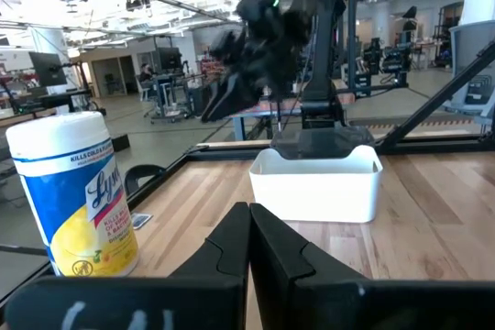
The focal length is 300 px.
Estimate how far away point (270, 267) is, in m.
0.07
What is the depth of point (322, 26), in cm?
65.6
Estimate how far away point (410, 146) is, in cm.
66.0
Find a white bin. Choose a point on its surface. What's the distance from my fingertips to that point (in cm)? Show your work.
Where the fingertips would meet: pixel (253, 219), depth: about 11.0 cm
White bin: pixel (308, 189), depth: about 42.9 cm
Ahead = object depth - fingertip depth = 42.9 - 11.0 = 31.9 cm
Right of the fingertips: about 10.9 cm
Down from the fingertips: about 1.2 cm
Distance = sqrt(ahead^2 + right^2 + down^2) = sqrt(31.9^2 + 10.9^2 + 1.2^2) = 33.7 cm
